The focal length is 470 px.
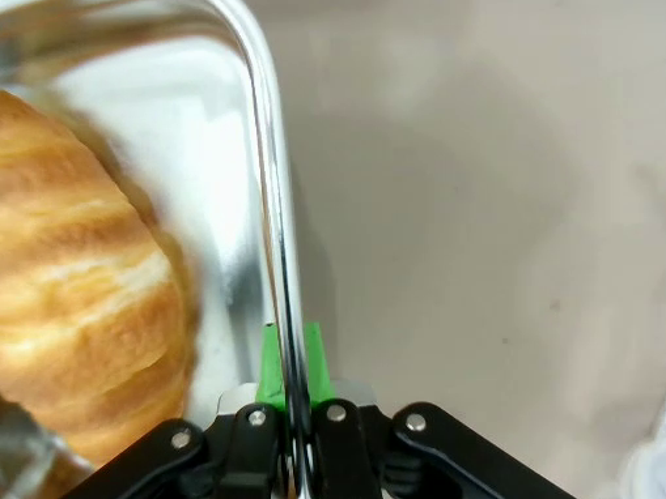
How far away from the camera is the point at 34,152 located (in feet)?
0.449

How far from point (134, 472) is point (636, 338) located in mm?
219

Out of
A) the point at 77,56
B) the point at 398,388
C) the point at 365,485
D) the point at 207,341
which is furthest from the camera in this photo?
the point at 398,388

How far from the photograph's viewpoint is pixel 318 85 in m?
0.164

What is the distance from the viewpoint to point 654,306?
0.189 m

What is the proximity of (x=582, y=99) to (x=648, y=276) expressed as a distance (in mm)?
87

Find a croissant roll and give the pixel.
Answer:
(60, 297)

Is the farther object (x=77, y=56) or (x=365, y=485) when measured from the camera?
(x=77, y=56)

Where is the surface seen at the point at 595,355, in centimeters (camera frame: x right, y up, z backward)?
(12.6, -5.0, -20.0)

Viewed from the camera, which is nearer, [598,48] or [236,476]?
[236,476]

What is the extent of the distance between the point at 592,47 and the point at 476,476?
156 millimetres

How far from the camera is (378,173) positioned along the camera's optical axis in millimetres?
174

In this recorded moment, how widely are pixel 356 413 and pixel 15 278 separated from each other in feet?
0.394

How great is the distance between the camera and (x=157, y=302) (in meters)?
0.155

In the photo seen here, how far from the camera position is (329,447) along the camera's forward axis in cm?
9.5

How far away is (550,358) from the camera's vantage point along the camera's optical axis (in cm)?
20.1

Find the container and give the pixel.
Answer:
[262,101]

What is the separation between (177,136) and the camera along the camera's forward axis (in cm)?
15.7

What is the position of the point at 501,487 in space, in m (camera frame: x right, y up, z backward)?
(0.033, -0.046, -0.081)
